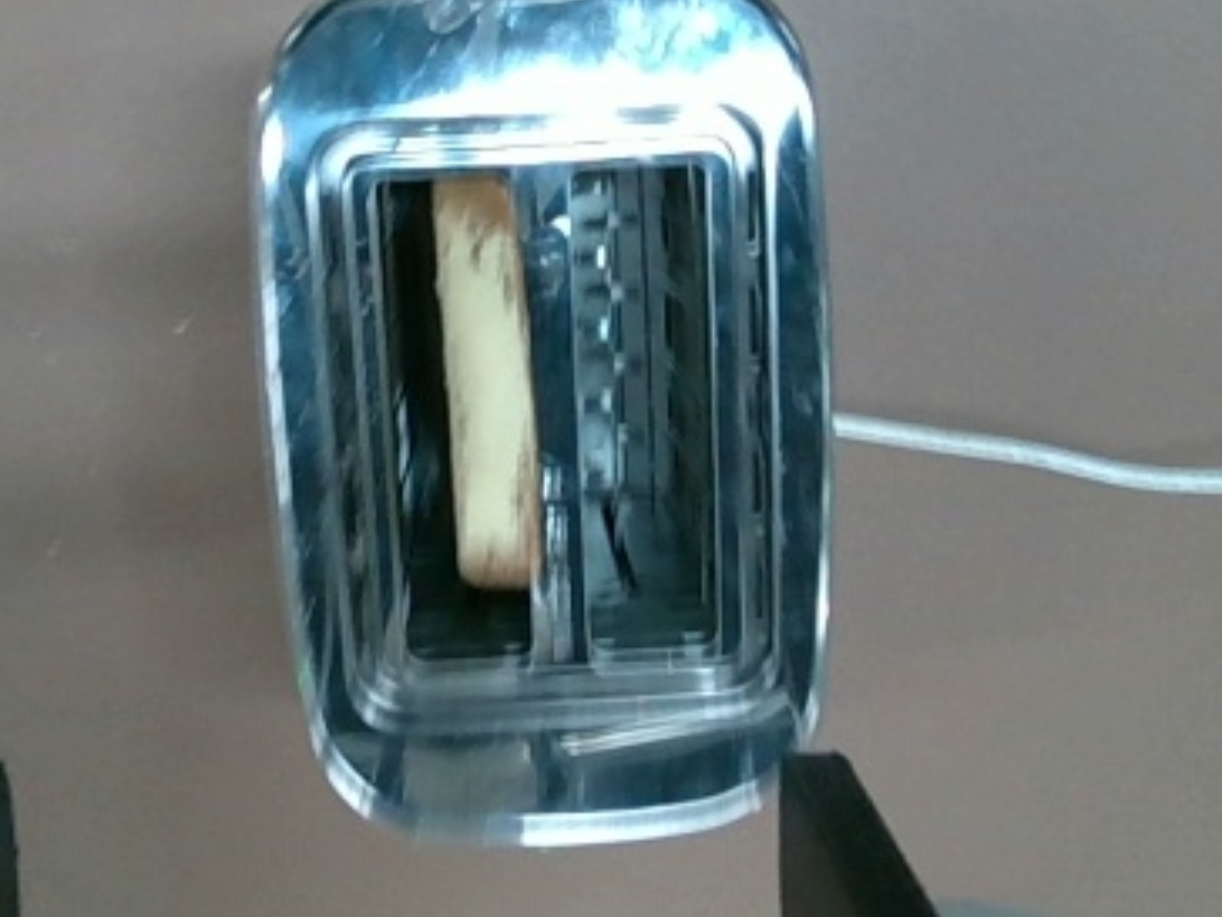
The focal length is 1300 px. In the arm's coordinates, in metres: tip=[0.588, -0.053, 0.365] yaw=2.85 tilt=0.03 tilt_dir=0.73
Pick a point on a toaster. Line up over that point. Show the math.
Toaster: at (535, 673)
Where the gripper would land: (449, 426)
Error right in the picture ≈ 0.023 m
Error up in the picture ≈ -0.073 m
Picture right, in the arm's axes = (cos(yaw), sin(yaw)) = (cos(2.85), sin(2.85)) = (-0.958, 0.287)
Picture up, in the arm's axes = (-sin(yaw), cos(yaw)) = (-0.287, -0.958)
Move = error right * picture right + error up * picture up = 0.023 * (-0.958, 0.287) + (-0.073) * (-0.287, -0.958) = (-0.001, 0.077) m
Target = tip + move = (0.588, -0.053) + (-0.001, 0.077) = (0.587, 0.024) m
Distance to move = sqrt((-0.001)^2 + 0.077^2) = 0.077 m
Lined up already (within 0.02 m)? 0.077 >= 0.02, so no
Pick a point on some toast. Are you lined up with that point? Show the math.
Toast: at (485, 381)
Where the gripper would land: (449, 426)
Error right in the picture ≈ 0.010 m
Error up in the picture ≈ 0.013 m
Picture right, in the arm's axes = (cos(yaw), sin(yaw)) = (cos(2.85), sin(2.85)) = (-0.958, 0.287)
Picture up, in the arm's axes = (-sin(yaw), cos(yaw)) = (-0.287, -0.958)
Move = error right * picture right + error up * picture up = 0.010 * (-0.958, 0.287) + 0.013 * (-0.287, -0.958) = (-0.013, -0.010) m
Target = tip + move = (0.588, -0.053) + (-0.013, -0.010) = (0.575, -0.063) m
Distance to move = sqrt((-0.013)^2 + (-0.010)^2) = 0.016 m
Lined up (within 0.02 m)? 0.016 < 0.02, so yes
